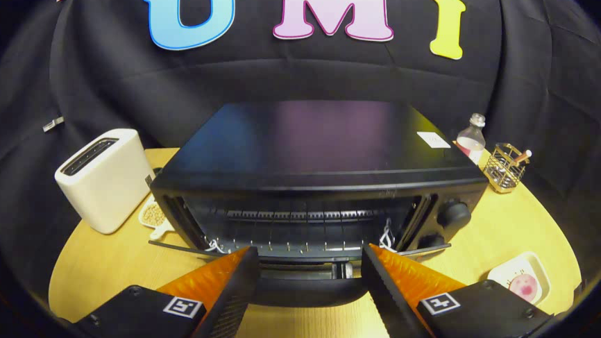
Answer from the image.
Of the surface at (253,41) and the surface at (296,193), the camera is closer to the surface at (296,193).
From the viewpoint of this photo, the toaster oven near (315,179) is 19cm away.
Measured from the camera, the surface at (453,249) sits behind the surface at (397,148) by 10cm.
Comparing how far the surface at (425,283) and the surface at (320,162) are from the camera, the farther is the surface at (320,162).
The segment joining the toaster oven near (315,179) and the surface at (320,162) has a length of 3cm.
